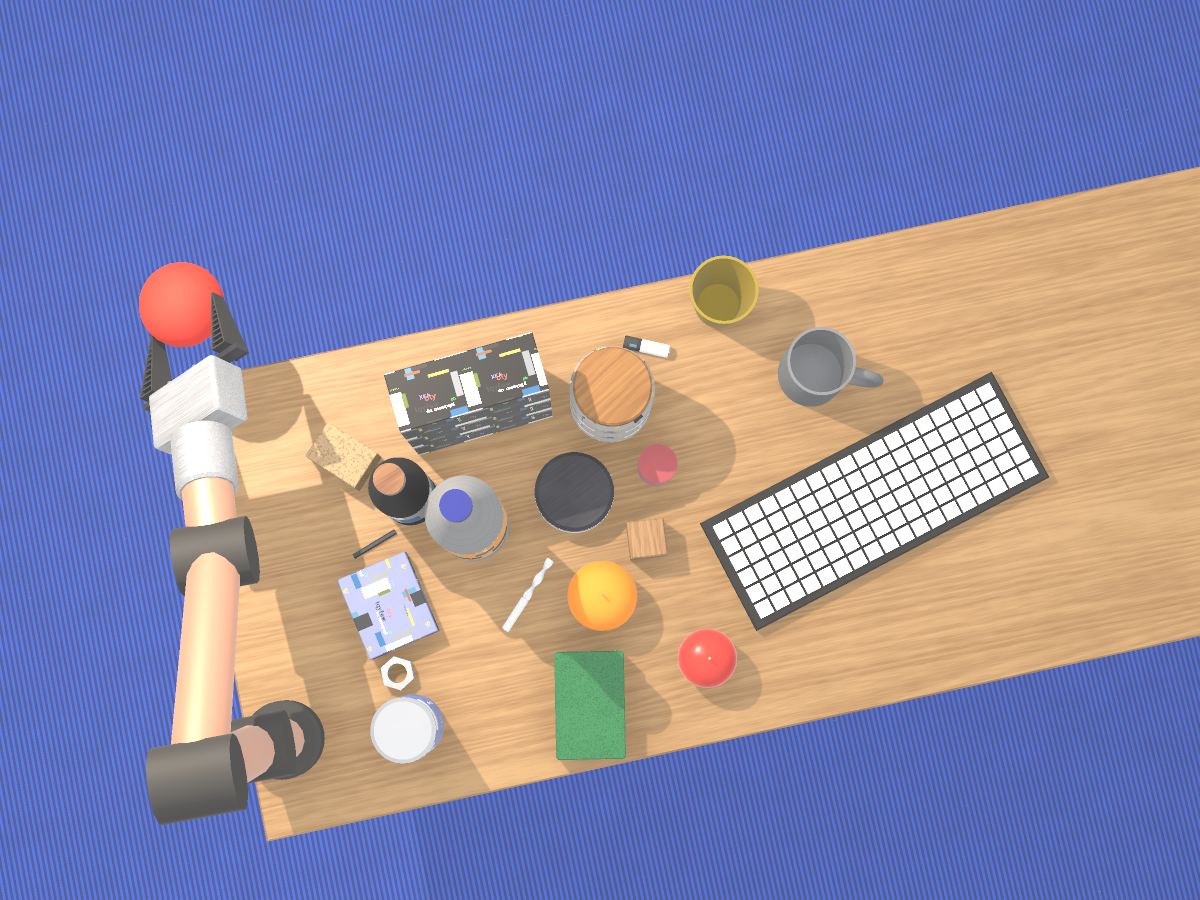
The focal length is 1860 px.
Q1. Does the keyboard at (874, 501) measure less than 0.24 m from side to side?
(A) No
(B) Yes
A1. B

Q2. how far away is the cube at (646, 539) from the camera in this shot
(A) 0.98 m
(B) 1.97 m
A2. B

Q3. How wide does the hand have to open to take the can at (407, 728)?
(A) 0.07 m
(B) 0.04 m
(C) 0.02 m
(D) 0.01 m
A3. A

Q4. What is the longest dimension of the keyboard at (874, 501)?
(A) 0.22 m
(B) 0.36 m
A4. B

